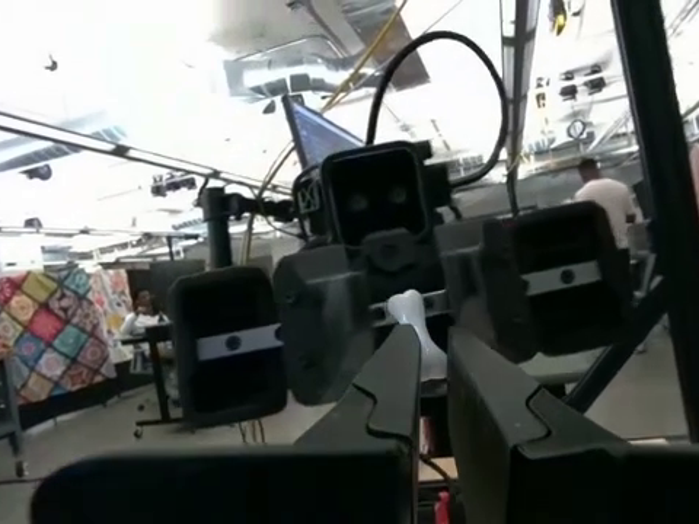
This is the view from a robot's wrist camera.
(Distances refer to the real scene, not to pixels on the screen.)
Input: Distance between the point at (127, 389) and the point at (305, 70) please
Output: 4.35 m
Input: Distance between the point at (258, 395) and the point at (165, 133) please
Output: 4.40 m
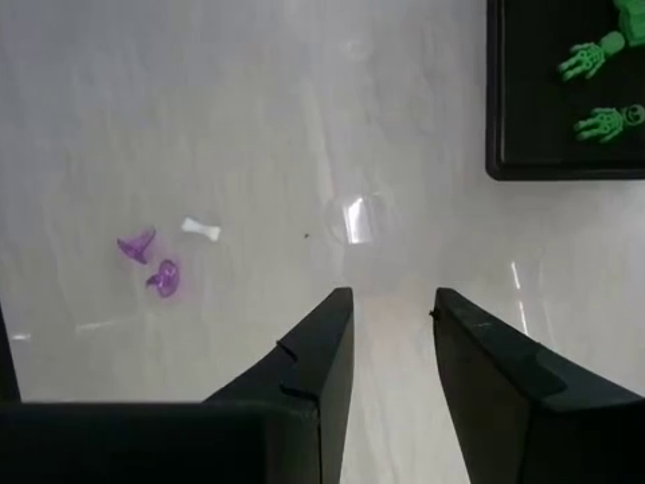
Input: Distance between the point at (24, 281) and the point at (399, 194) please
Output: 0.26 m
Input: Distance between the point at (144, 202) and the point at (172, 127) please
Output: 0.05 m
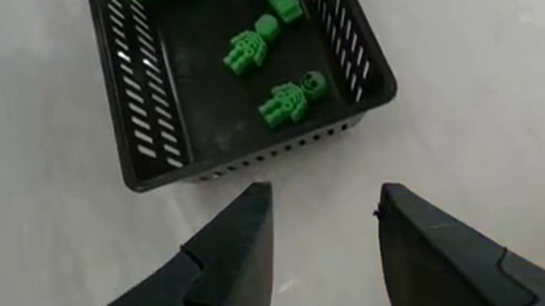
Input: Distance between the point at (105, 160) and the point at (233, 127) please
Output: 0.07 m
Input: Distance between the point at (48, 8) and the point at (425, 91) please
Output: 0.22 m
